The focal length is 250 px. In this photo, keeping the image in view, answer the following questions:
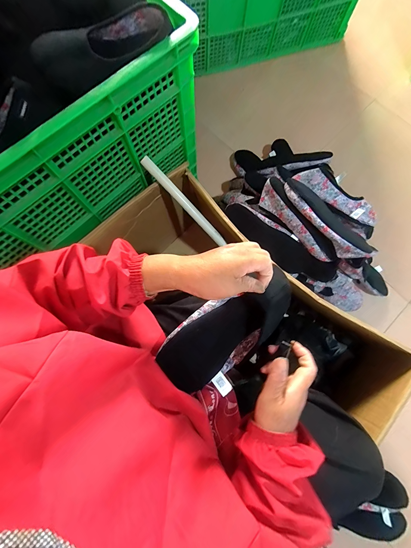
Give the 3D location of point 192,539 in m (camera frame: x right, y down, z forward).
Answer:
(-0.012, 0.255, 0.243)

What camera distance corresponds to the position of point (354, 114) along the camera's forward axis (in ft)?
3.328

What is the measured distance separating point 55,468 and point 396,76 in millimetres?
1645

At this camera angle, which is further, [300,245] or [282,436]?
[300,245]

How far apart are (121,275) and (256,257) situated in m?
0.170

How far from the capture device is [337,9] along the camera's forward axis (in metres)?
1.005

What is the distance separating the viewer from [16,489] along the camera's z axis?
0.559 feet

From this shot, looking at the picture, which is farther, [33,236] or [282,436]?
[33,236]

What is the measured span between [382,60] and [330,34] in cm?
25.8

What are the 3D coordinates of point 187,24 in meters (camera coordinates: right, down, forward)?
(-0.032, -0.441, 0.448)

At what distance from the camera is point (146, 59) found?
0.434 metres

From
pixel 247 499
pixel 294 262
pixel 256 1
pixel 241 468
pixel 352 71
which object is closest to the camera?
pixel 247 499

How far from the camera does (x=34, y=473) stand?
0.183m

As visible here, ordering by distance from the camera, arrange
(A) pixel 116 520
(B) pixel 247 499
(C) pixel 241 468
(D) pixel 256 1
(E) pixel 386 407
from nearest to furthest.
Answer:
(A) pixel 116 520
(B) pixel 247 499
(C) pixel 241 468
(E) pixel 386 407
(D) pixel 256 1

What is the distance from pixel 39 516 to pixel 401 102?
5.033 feet

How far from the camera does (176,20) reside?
447 millimetres

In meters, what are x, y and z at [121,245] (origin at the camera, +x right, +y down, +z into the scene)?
(-0.108, -0.036, 0.324)

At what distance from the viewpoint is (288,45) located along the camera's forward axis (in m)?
1.095

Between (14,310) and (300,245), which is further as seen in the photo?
(300,245)

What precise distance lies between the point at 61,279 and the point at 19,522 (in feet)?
0.733

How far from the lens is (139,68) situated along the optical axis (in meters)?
0.436

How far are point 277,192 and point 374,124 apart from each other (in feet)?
2.353

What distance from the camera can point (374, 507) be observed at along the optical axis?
67.2 centimetres
